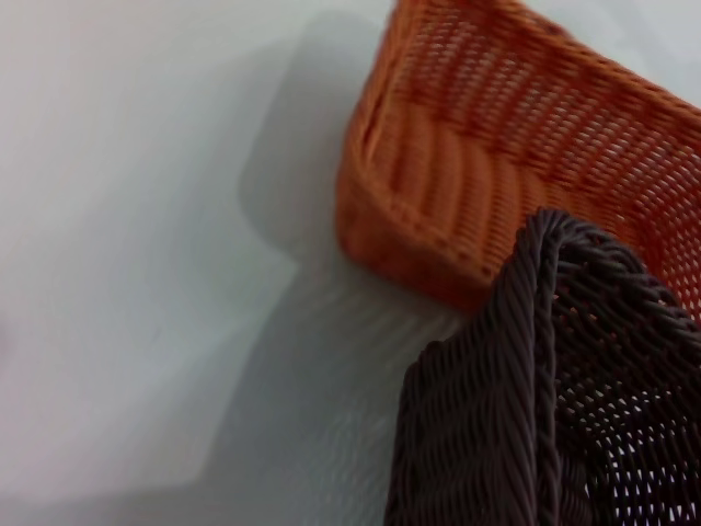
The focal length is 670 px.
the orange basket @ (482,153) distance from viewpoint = 52 cm
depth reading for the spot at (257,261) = 41 cm
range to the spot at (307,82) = 50 cm
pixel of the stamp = not in the image
